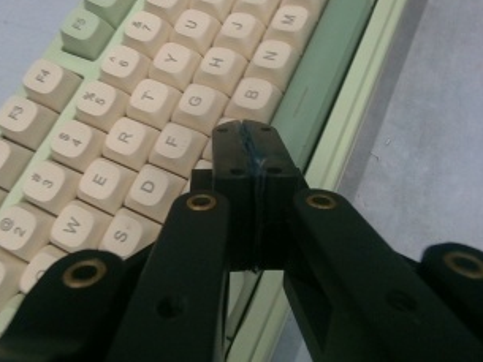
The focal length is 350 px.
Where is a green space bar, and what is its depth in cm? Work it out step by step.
Location: (311, 94)
Endpoints: (299, 63), (341, 82)
Apparent span = √((341 - 299)² + (82 - 63)²) = 46 px
True span ≈ 1.7 cm
Distance = focal length × true span / apparent span = 350 × 1.7 / 46 = 12.9 cm
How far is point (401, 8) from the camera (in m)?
0.14
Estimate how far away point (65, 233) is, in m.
0.12
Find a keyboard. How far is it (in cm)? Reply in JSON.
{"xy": [173, 57], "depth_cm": 14.0}
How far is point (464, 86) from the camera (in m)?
0.14
